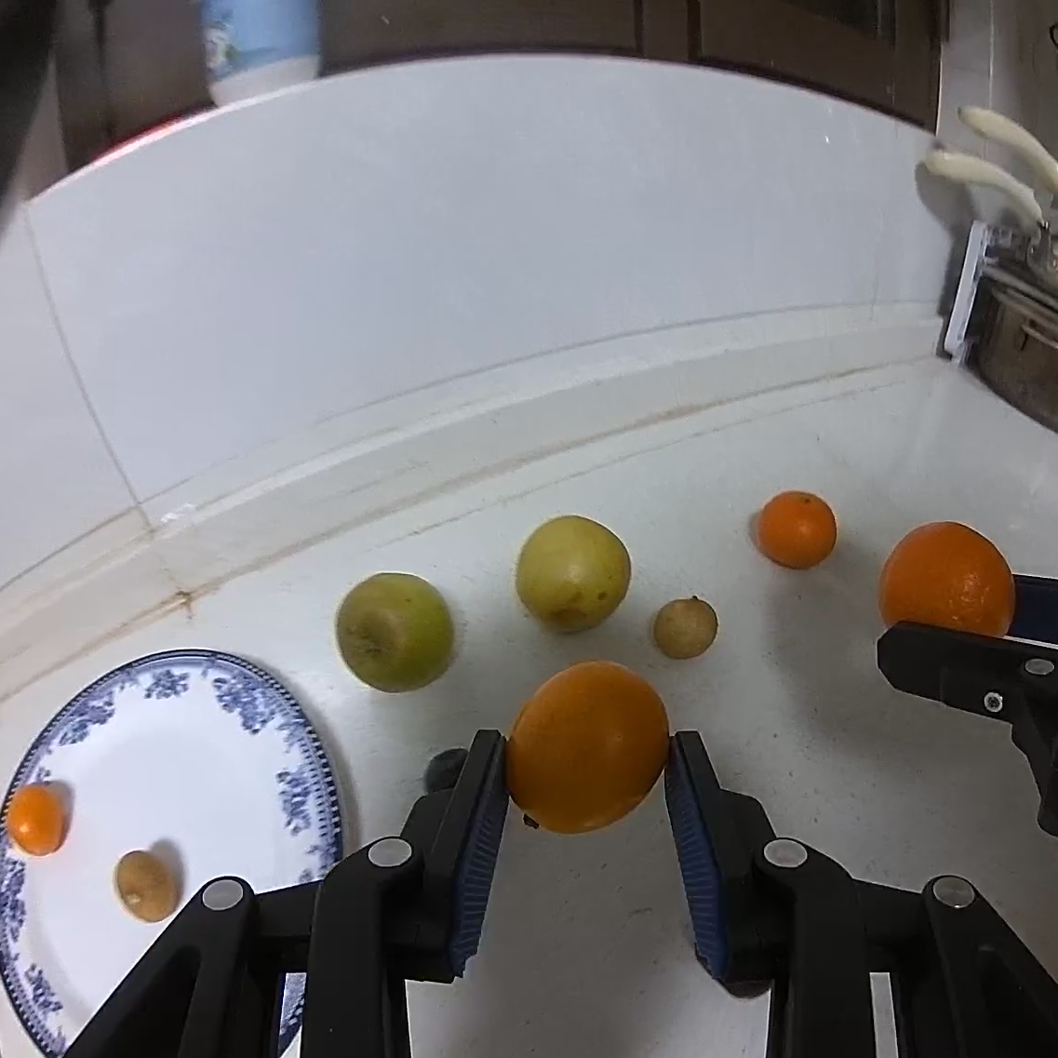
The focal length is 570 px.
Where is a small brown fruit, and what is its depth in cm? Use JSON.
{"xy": [147, 885], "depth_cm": 14.5}
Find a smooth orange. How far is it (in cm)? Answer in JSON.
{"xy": [588, 744], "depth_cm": 10.8}
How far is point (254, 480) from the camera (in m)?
0.27
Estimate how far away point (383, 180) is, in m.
0.20
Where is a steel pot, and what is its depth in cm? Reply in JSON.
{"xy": [1049, 359], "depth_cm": 36.0}
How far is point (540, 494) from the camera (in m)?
0.32
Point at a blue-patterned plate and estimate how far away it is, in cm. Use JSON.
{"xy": [220, 742], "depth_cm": 20.5}
